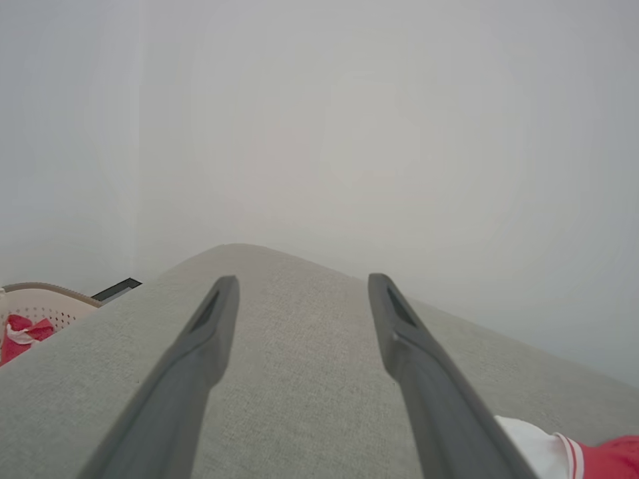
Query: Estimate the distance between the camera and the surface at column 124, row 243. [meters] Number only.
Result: 0.830
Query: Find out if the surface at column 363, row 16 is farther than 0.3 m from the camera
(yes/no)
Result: yes
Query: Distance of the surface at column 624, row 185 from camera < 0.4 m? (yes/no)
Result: no
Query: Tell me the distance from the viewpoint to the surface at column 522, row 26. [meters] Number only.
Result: 0.462
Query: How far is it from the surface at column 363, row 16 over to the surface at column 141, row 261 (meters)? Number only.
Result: 0.753
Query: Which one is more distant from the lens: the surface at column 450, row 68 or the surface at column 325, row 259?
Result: surface at column 325, row 259
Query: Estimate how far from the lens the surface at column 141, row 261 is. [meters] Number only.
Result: 0.838
